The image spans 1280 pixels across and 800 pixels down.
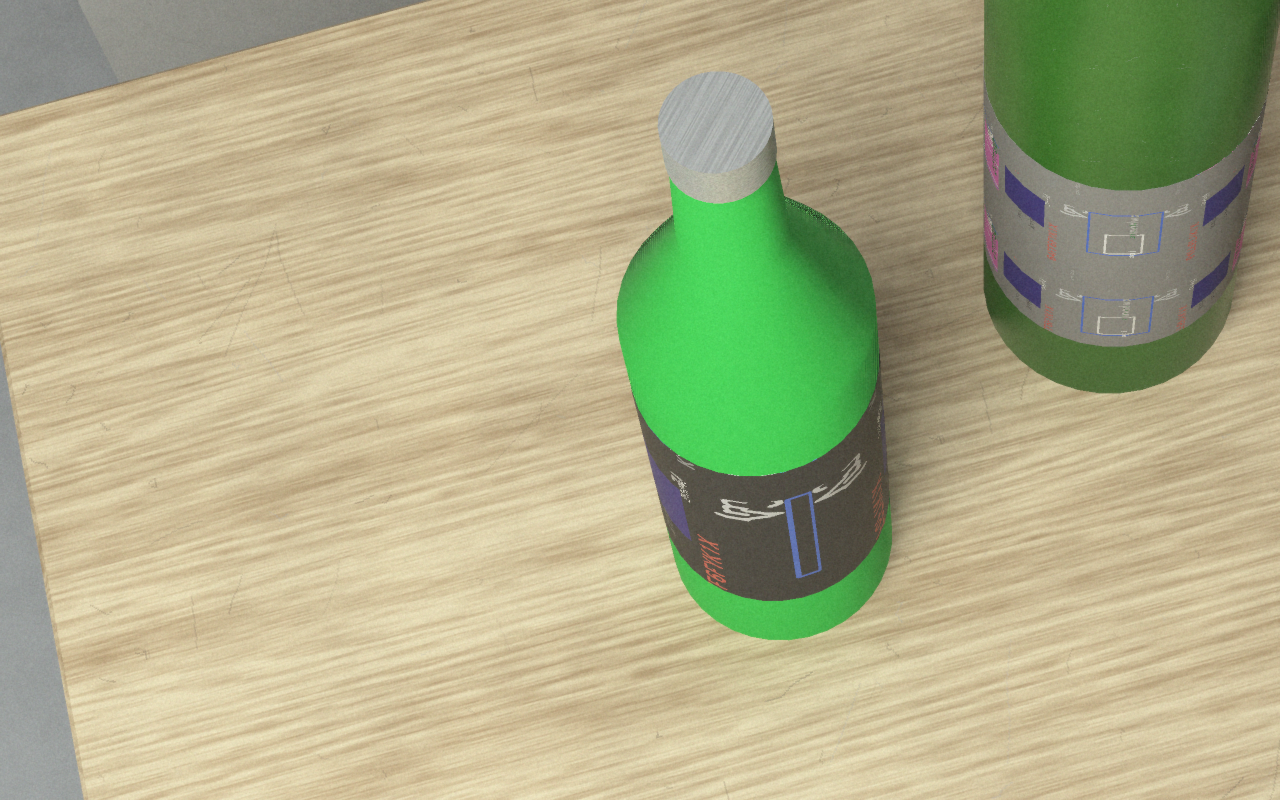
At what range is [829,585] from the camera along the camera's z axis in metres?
1.039

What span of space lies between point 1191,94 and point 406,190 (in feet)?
1.152

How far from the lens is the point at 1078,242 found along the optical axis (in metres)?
0.999

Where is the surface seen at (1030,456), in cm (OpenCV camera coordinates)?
(13.5, 2.0, 109.5)

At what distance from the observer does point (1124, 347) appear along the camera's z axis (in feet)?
3.495

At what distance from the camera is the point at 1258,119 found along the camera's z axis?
0.966m

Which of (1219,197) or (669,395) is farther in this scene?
(1219,197)

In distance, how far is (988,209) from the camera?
104.5cm

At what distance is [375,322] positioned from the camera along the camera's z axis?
3.741 feet

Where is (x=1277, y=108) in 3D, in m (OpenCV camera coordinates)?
(0.230, -0.105, 1.139)

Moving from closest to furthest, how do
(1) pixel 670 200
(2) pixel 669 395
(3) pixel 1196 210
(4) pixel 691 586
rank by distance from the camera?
(2) pixel 669 395 < (3) pixel 1196 210 < (4) pixel 691 586 < (1) pixel 670 200

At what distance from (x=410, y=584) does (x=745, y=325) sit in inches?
10.19

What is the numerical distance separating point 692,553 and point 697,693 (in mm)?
65

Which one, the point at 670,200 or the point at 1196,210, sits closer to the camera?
the point at 1196,210

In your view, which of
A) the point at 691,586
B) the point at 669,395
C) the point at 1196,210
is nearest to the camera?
the point at 669,395

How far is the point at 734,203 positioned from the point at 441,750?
312mm

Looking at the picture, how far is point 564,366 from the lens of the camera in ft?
3.694

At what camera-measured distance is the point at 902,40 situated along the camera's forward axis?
1165mm

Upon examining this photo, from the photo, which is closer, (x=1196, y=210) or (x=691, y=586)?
(x=1196, y=210)

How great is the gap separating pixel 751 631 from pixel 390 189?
0.726 ft

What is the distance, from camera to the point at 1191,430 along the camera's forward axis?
1.093 metres

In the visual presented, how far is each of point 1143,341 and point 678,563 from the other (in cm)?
17.4

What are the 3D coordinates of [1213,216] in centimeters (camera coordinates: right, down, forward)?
(18.1, -5.8, 99.5)
